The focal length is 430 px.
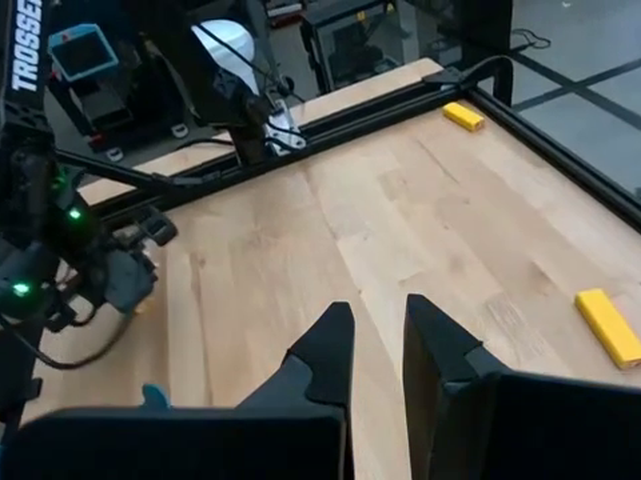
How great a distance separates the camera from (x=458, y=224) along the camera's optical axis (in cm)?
53.7

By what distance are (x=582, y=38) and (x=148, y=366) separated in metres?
2.824

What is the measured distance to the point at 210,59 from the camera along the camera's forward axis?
573 mm

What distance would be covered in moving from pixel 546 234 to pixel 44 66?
0.541 meters

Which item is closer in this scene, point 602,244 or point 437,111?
point 602,244

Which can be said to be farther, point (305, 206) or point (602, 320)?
point (305, 206)

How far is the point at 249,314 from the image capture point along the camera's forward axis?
1.692 feet

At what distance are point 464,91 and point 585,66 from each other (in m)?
1.968

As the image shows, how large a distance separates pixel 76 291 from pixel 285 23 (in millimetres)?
3388

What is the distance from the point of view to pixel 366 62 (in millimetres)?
2345

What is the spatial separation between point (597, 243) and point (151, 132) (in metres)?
2.738

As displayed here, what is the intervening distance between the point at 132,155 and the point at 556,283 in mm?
2664

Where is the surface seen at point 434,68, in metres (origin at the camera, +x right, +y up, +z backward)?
(0.214, 0.322, -0.816)

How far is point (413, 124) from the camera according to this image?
0.713m

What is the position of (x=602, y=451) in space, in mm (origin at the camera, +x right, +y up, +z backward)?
(28, -21, -44)

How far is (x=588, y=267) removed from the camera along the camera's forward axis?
453 millimetres

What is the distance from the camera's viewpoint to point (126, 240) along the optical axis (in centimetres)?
50.9

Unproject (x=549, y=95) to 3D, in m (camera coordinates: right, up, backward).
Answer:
(1.108, 0.702, -2.111)

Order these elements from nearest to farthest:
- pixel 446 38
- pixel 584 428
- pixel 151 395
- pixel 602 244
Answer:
pixel 584 428 → pixel 151 395 → pixel 602 244 → pixel 446 38

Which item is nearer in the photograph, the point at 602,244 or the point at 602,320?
the point at 602,320

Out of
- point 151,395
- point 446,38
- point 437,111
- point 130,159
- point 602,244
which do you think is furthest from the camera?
point 130,159

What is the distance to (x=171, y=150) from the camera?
2582 millimetres

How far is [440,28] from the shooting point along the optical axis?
7.592 feet
